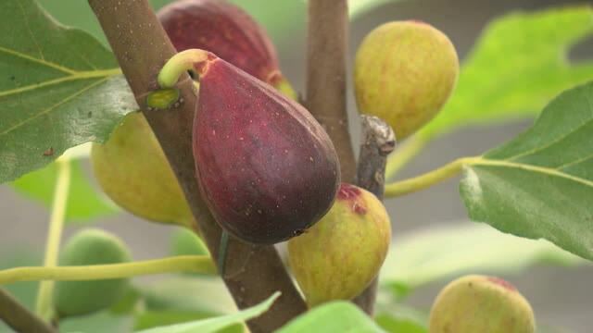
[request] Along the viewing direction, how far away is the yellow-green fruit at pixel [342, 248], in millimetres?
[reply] Looks like 466 millimetres.
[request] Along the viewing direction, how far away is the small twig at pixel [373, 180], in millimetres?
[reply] Looks like 492 millimetres.
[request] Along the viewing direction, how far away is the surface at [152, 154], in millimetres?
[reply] Looks like 506 millimetres.
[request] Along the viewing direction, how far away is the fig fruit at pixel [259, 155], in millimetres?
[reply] Looks like 428 millimetres.
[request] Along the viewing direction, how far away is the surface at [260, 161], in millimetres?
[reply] Looks like 428 millimetres.
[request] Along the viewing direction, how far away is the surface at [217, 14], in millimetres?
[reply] Looks like 512 millimetres.
